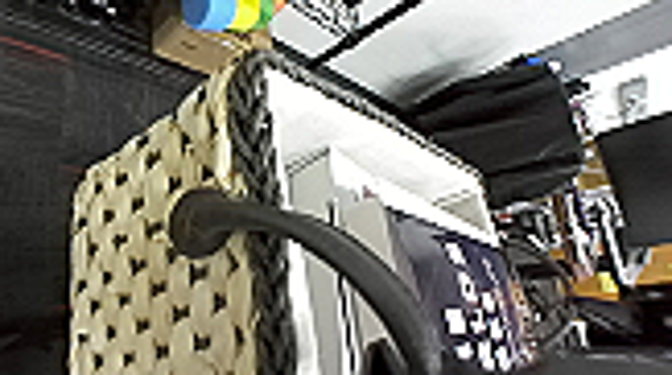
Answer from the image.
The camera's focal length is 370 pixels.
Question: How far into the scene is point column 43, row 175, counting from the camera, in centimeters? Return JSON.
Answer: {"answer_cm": 83.1}

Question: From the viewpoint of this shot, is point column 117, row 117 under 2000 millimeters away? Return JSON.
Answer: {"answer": true}

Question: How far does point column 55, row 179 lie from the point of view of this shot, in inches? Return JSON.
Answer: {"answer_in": 33.4}

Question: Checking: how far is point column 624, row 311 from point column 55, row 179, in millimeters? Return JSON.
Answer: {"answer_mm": 1071}

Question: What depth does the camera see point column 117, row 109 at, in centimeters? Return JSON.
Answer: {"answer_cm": 101.4}

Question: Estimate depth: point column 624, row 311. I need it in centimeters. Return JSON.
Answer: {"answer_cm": 37.9}

